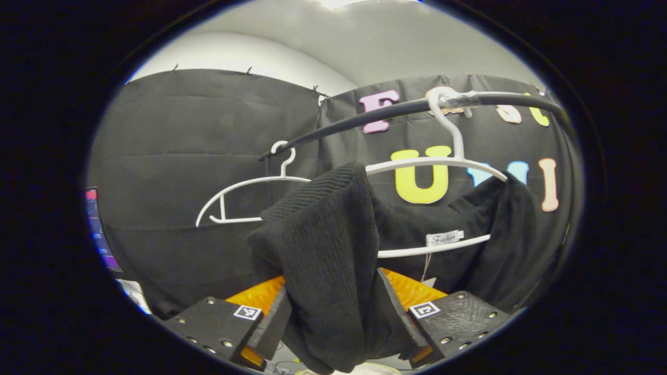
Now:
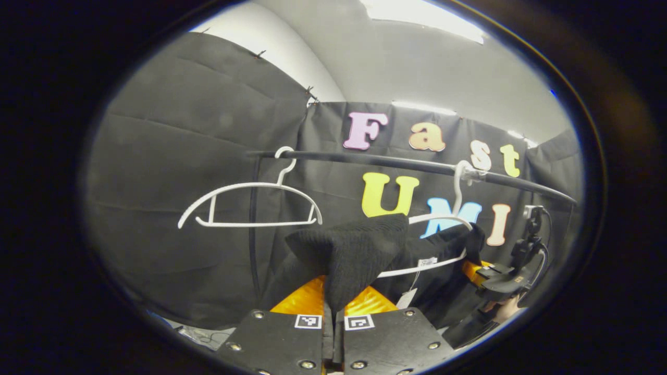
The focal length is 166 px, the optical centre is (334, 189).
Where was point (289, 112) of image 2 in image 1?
[302, 115]
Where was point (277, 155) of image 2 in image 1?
[273, 150]
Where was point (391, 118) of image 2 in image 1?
[401, 92]
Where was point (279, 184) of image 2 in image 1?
[283, 176]
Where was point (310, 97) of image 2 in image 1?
[319, 95]
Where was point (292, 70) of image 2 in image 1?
[291, 76]
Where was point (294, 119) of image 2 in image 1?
[309, 119]
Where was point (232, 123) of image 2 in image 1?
[247, 137]
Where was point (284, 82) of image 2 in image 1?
[285, 88]
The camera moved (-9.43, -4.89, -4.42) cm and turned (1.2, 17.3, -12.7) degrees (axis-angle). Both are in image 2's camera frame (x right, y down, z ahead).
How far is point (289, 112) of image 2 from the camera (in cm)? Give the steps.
Match in image 1: (302, 115)
Lens distortion: too large to triangulate
Depth ≈ 108.9 cm
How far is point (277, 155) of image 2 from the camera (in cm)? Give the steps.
Match in image 1: (273, 150)
Lens distortion: too large to triangulate
Depth ≈ 34.3 cm
